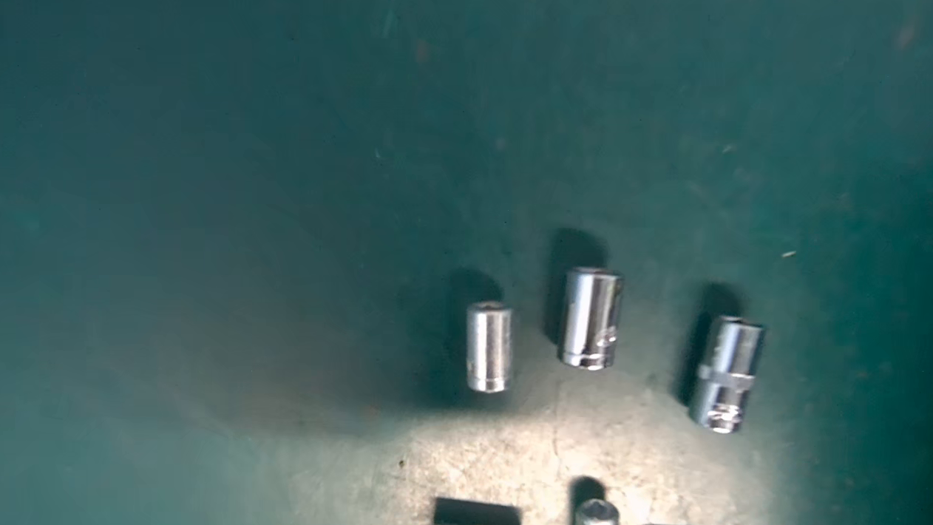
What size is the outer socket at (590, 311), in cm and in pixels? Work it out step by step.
Actual size ≈ 2.2 cm
Opposite edges: (585, 369), (595, 268)
Apparent size = √((595 - 585)² + (369 - 268)²) = 101 px
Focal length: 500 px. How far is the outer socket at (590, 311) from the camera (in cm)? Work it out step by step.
Depth = focal length · actual size / apparent size = 500 · 2.2 / 101 = 10.9 cm
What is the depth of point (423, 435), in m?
0.129
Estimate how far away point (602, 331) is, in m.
0.114
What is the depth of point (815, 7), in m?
0.109
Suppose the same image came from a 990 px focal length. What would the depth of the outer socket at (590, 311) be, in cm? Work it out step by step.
Depth = focal length · actual size / apparent size = 990 · 2.2 / 101 = 21.6 cm
